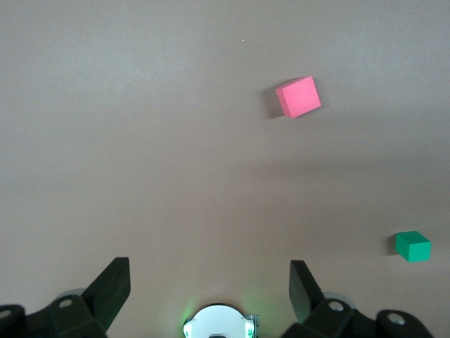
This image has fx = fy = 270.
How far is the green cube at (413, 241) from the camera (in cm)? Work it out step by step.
Real size ≈ 7.2 cm
Opposite edges: (413, 231), (413, 261)
Apparent size = 261 - 231 = 30 px
Distance = focal length × real size / apparent size = 270 × 7.2 / 30 = 64.8 cm
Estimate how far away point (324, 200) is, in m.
0.633
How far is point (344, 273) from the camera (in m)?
0.694
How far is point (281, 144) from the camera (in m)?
0.593
